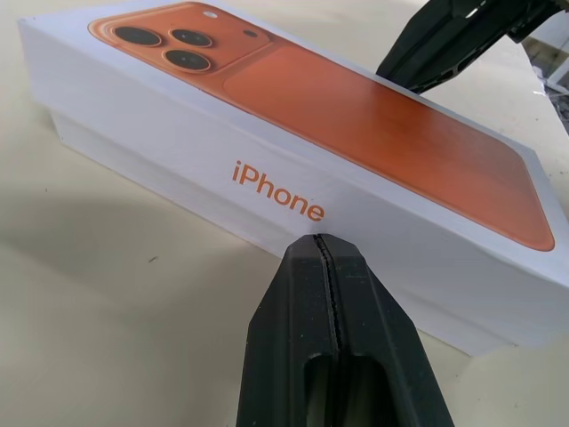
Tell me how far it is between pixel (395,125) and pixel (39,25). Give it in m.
0.115 m

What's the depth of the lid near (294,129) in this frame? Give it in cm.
9.7 cm

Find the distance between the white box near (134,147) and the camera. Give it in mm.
107 mm

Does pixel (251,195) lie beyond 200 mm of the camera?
no

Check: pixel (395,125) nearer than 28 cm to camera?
yes

